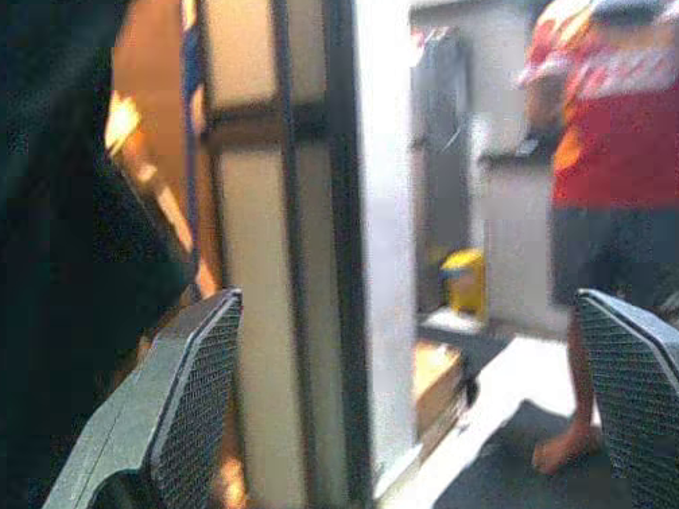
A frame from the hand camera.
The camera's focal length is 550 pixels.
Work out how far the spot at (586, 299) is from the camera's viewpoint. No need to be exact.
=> Depth: 11 cm.
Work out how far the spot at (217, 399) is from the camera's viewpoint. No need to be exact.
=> Depth: 10 cm.
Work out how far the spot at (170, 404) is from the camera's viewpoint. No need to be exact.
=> Depth: 8 cm.
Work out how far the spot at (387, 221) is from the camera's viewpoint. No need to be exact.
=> Depth: 119 cm.
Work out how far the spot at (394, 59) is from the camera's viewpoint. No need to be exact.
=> Depth: 117 cm.
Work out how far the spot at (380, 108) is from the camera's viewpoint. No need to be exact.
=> Depth: 114 cm.
